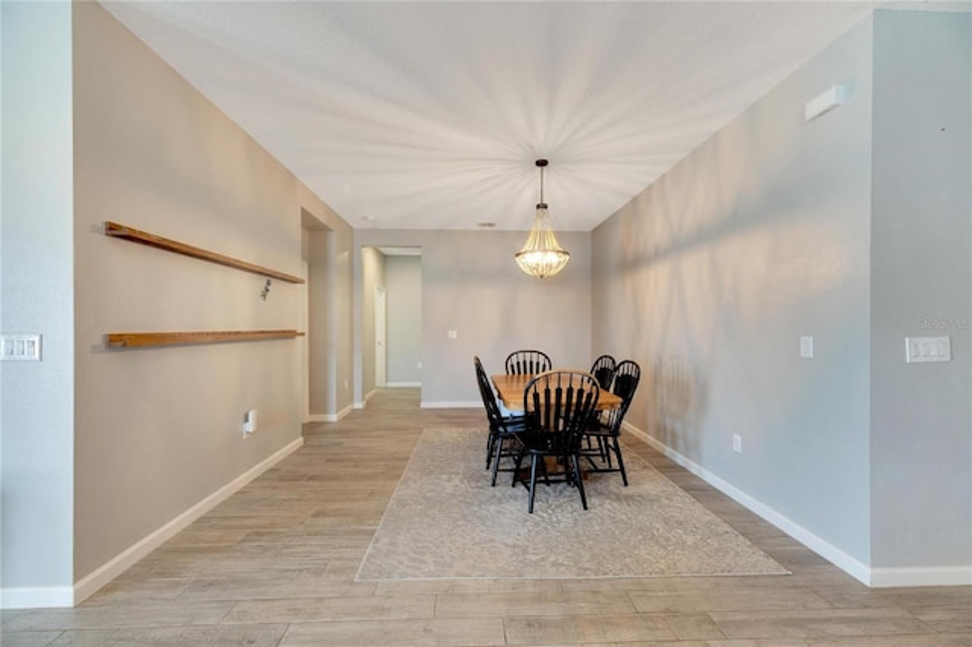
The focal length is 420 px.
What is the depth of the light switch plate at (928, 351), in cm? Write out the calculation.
Opposite edges: (905, 350), (951, 349)
Physical size ≈ 20.8 cm
Size in pixels = √((951 - 905)² + (350 - 349)²) = 46 px
Depth = focal length × physical size / size in pixels = 420 × 20.8 / 46 = 189.9 cm
